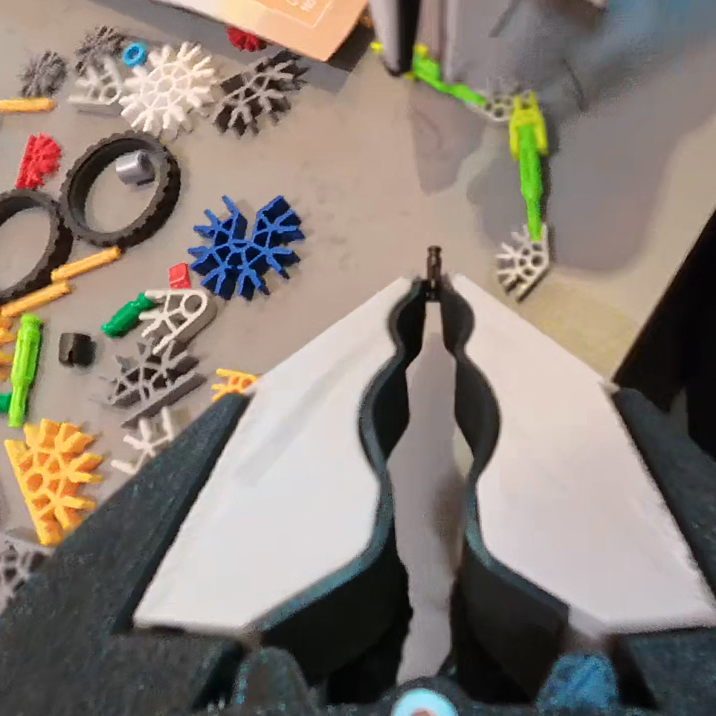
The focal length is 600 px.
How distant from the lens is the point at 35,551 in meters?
0.189

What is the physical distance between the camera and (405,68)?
0.150m

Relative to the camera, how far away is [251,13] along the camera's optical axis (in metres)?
0.210

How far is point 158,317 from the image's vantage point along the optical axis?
198mm

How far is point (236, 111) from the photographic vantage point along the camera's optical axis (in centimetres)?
21.2

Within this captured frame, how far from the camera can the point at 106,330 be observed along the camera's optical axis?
0.204m

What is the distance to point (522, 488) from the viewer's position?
0.077m

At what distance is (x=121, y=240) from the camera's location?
0.704ft

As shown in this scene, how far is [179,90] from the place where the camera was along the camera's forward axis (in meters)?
0.225

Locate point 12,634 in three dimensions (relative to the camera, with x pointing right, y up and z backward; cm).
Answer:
(-3.5, -2.8, -6.9)

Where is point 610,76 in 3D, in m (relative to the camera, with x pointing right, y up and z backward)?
(0.079, 0.087, -0.173)
